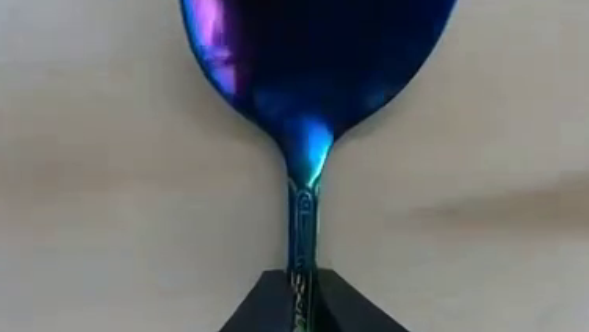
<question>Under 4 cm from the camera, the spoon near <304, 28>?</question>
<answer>No.</answer>
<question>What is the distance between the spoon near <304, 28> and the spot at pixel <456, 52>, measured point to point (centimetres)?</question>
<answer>About 3.1 cm.</answer>
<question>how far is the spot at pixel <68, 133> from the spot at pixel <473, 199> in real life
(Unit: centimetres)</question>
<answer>About 8.7 cm.</answer>
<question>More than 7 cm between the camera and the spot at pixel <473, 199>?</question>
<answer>Yes.</answer>
